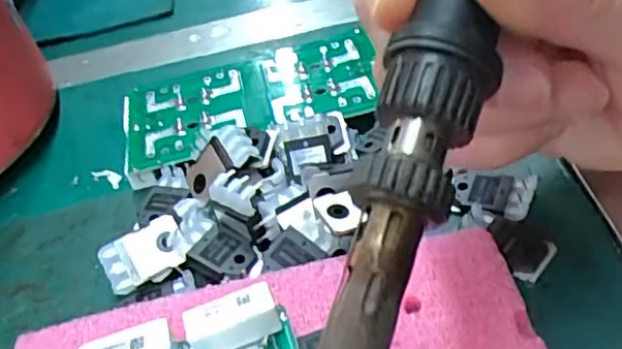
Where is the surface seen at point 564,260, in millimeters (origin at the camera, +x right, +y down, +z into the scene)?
(73, 25, 190)

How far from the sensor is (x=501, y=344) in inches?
6.30

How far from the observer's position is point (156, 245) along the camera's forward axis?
206 millimetres

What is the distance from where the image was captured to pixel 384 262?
11.5cm

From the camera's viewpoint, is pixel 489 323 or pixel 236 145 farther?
pixel 236 145

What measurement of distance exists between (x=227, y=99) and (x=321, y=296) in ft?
0.360

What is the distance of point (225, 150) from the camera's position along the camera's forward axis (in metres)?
0.213

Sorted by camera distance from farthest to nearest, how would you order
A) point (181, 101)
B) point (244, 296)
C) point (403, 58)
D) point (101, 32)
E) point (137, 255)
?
point (101, 32) > point (181, 101) > point (137, 255) > point (244, 296) > point (403, 58)

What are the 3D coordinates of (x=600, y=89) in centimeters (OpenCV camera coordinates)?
(6.7, -2.0, 15.1)

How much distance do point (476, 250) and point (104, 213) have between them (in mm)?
134

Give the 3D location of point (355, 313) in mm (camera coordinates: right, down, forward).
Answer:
(8, 24, 112)

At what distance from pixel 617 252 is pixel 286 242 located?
97mm

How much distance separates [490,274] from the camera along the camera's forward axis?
0.576ft

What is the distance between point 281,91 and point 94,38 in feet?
0.420

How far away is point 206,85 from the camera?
270 mm

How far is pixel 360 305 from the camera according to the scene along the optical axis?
0.112m

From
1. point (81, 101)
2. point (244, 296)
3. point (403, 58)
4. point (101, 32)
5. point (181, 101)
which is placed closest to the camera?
point (403, 58)

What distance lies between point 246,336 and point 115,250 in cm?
6.6

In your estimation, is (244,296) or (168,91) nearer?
(244,296)

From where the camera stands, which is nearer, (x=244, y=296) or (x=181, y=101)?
(x=244, y=296)

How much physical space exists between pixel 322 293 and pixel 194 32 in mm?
175

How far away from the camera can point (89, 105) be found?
11.41 inches

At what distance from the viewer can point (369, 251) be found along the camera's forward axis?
0.377 ft
